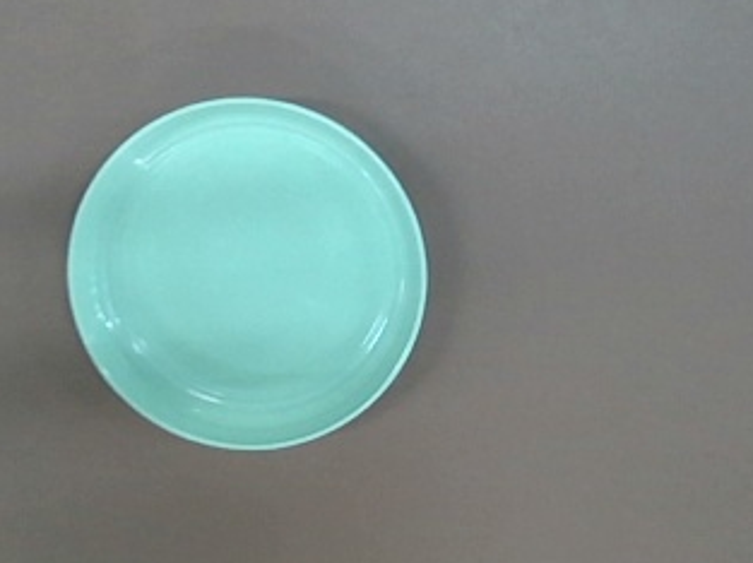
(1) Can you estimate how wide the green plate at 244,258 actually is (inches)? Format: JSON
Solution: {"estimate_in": 7.8}
